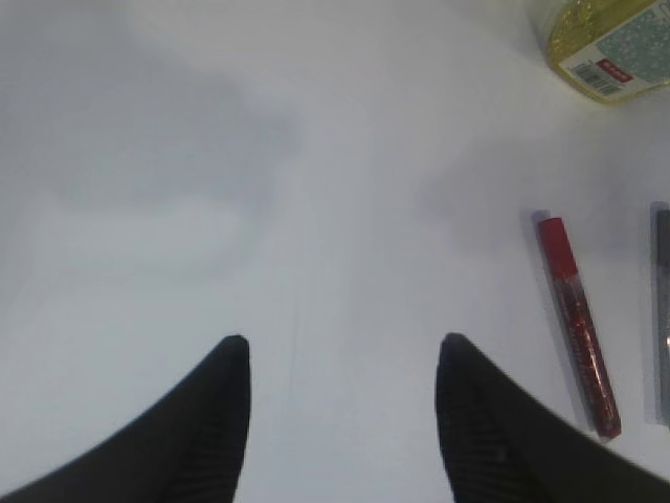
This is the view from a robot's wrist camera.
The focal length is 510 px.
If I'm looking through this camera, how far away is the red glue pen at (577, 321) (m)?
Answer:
0.285 m
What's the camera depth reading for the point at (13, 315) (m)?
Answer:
0.264 m
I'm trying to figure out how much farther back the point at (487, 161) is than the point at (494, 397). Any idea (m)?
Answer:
0.204 m
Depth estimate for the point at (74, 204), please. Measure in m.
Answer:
0.267 m
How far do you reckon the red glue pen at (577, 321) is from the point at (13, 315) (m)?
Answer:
0.297 m
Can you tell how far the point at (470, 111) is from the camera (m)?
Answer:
0.292 m
